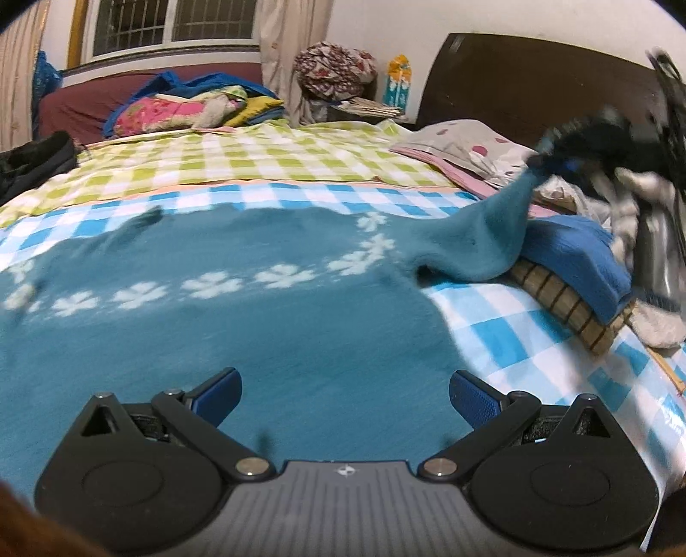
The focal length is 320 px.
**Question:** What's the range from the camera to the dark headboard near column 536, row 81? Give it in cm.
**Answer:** Looking through the camera, the dark headboard near column 536, row 81 is about 82.2 centimetres away.

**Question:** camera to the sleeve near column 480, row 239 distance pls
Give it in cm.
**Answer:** The sleeve near column 480, row 239 lies at roughly 39.6 centimetres from the camera.

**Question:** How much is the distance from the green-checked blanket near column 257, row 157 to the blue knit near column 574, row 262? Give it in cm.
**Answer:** Measured in 3D, the distance from the green-checked blanket near column 257, row 157 to the blue knit near column 574, row 262 is 67.4 centimetres.

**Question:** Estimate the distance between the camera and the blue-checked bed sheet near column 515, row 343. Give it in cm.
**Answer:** In this image, the depth of the blue-checked bed sheet near column 515, row 343 is roughly 29.7 centimetres.

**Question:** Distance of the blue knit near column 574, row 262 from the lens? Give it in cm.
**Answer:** By my estimate, the blue knit near column 574, row 262 is 32.0 centimetres from the camera.

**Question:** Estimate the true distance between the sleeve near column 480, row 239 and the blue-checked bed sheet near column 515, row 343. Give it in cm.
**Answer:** Going straight from the sleeve near column 480, row 239 to the blue-checked bed sheet near column 515, row 343 covers 16.0 centimetres.

